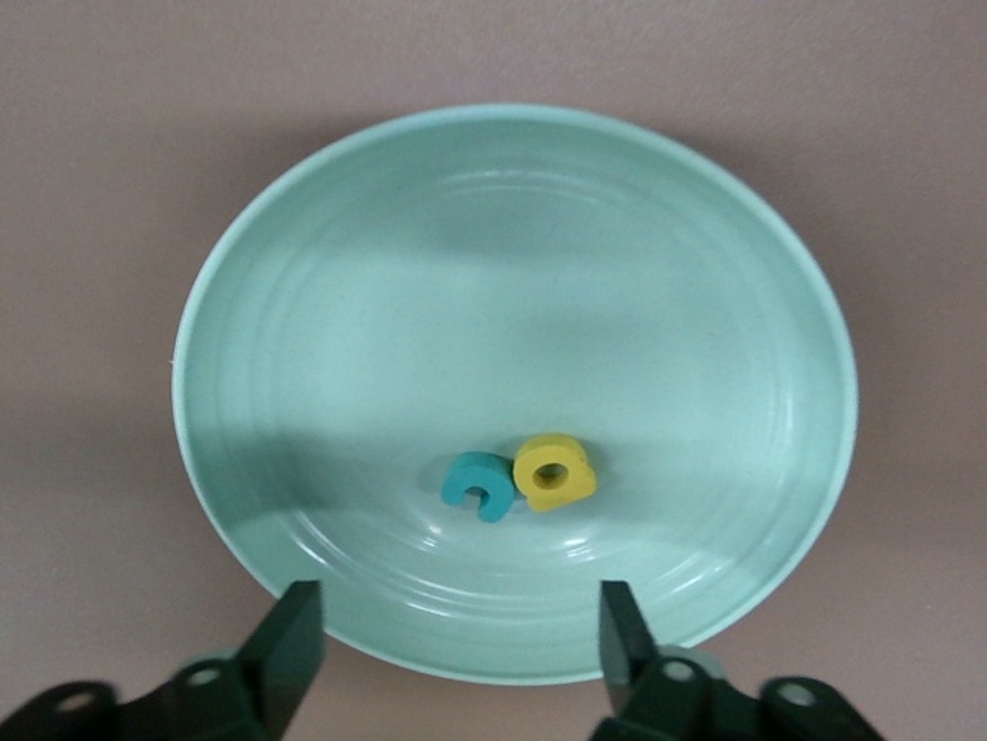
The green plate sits 0.173 m from the camera.
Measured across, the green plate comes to 0.191 m.
